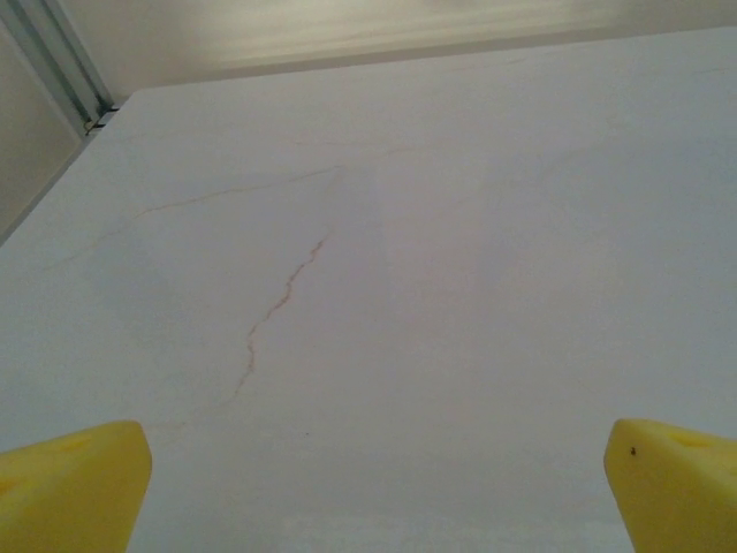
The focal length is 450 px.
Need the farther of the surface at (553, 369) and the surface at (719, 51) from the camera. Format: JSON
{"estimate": "surface at (719, 51)"}
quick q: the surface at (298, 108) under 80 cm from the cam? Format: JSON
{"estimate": true}
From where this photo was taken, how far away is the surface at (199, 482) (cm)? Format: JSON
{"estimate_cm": 16.4}
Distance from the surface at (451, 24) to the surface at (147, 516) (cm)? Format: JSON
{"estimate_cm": 41.4}
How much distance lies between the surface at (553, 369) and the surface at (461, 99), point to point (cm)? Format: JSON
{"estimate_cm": 22.7}
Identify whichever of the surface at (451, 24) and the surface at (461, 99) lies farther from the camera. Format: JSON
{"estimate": "surface at (451, 24)"}
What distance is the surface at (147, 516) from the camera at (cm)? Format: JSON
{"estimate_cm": 15.8}
